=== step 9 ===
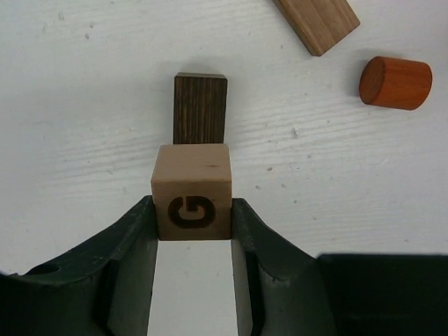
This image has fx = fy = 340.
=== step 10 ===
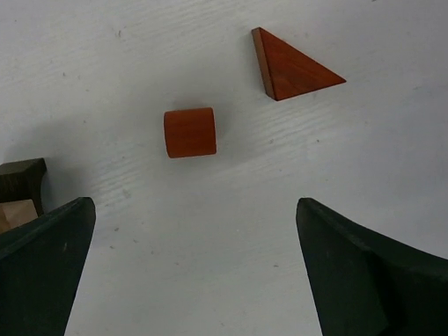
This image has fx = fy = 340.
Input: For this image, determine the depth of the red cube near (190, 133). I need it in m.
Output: about 0.202 m
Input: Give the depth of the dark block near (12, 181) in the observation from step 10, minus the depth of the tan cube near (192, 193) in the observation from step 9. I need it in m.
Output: 0.075 m
